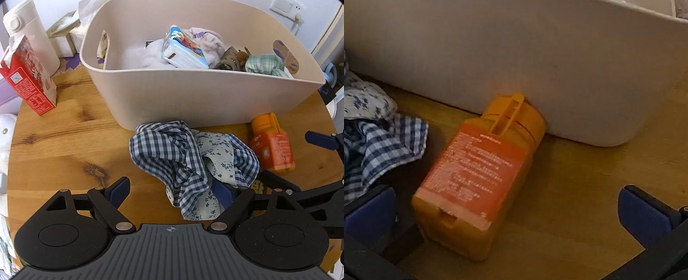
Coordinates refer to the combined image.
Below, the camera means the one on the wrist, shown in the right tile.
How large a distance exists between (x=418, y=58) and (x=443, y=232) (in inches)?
3.65

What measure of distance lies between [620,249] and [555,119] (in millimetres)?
83

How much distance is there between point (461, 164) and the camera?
15.1 centimetres

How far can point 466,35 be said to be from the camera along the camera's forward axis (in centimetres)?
15.6

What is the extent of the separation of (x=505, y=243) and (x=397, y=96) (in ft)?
0.390

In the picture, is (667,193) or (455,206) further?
(667,193)

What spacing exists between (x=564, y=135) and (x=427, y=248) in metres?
0.102

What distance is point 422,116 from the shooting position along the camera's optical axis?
223 mm

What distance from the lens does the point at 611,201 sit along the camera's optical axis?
0.207 m

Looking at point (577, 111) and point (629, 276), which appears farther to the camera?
point (577, 111)

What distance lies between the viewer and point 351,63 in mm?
214

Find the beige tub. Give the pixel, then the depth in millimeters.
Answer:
[487, 41], 156 millimeters

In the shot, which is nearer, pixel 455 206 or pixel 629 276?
pixel 629 276

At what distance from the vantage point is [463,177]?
0.486 ft

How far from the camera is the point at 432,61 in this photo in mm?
182

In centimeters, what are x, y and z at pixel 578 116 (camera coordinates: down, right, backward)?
(-1.3, 3.4, -19.1)

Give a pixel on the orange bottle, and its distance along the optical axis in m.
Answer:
[480, 177], 0.150 m

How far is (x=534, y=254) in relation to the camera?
0.186m

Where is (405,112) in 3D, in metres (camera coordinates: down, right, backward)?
(-0.017, -0.071, -0.223)
